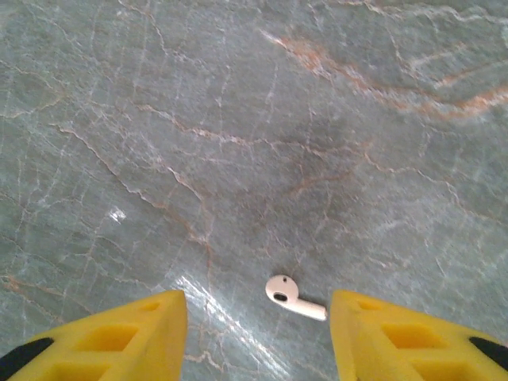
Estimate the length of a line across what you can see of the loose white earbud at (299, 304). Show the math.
Physical span ≈ 3.3 cm
Edges: (269, 279), (318, 320)
Span in the image = √((318 − 269)² + (320 − 279)²) = 64 px
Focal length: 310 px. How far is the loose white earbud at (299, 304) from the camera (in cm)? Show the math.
Distance from the camera = focal length × physical span ÷ span in the image = 310 × 3.3 ÷ 64 = 16.0 cm
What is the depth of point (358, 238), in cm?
14.6
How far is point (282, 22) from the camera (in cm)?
13.9
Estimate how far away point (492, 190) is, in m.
0.13
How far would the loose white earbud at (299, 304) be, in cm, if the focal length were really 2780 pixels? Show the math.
Distance from the camera = focal length × physical span ÷ span in the image = 2780 × 3.3 ÷ 64 = 143.3 cm
